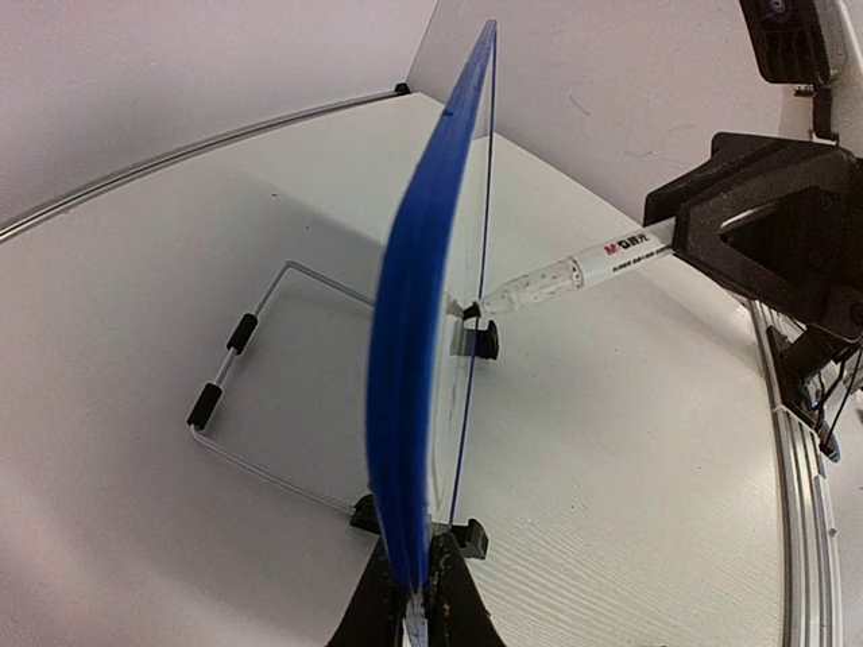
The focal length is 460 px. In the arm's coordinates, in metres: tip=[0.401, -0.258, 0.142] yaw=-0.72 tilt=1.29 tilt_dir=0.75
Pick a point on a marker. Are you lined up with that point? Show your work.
Marker: pixel (622, 255)
Going straight down, the gripper lands at: (327, 626)
Gap right in the image ≈ 0.043 m
Gap up in the image ≈ 0.066 m
Image right, in the arm's axes = (cos(yaw), sin(yaw)) = (cos(-0.72), sin(-0.72)) = (0.752, -0.659)
Image up, in the arm's axes = (-sin(yaw), cos(yaw)) = (0.659, 0.752)
Move = gap right · image right + gap up · image up = 0.043 · (0.752, -0.659) + 0.066 · (0.659, 0.752) = (0.076, 0.021) m
Goal = tip + move = (0.401, -0.258) + (0.076, 0.021) = (0.477, -0.237) m
Distance to move = √(0.076² + 0.021²) = 0.079 m
Lined up (within 0.02 m)? 0.079 ≥ 0.02, so no
